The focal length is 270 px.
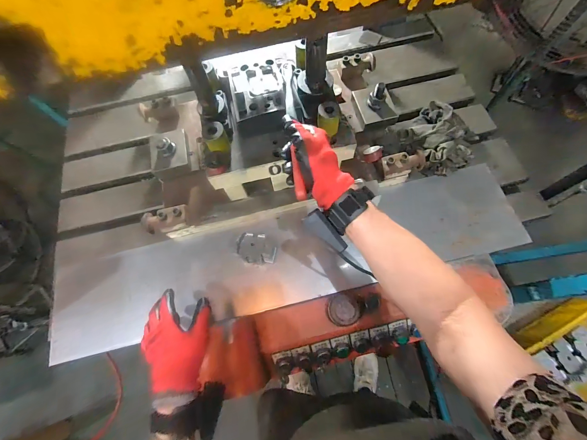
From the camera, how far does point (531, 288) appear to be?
0.600 metres

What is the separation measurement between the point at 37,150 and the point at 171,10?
81.01 inches

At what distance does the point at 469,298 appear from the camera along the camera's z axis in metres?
0.300

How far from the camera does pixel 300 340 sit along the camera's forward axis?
1.748 feet

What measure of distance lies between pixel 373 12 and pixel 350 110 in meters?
0.503

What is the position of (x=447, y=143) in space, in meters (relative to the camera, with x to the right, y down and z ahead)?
(0.336, -0.165, 0.586)

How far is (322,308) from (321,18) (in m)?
0.480

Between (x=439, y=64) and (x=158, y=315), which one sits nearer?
(x=158, y=315)

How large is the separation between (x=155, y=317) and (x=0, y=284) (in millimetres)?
1519

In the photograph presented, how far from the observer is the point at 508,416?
20.7cm

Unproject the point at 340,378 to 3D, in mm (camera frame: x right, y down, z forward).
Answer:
(199, 662, 1128)

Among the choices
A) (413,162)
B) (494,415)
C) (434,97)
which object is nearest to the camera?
(494,415)

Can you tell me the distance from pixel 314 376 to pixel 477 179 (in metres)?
0.994

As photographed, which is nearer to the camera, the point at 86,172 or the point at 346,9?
the point at 346,9

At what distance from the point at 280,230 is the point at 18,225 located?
1858mm

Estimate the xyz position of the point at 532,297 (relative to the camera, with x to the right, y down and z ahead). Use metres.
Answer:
(0.529, 0.171, 0.596)

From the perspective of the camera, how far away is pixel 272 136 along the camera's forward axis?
52.4 cm

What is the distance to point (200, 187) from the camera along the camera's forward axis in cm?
60.9

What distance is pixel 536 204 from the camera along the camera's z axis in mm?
612

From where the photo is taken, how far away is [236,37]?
6.63 inches

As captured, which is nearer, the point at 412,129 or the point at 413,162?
the point at 413,162

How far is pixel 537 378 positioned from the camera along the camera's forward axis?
0.216 metres

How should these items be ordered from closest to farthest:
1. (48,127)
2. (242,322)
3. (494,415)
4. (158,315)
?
(494,415)
(158,315)
(242,322)
(48,127)
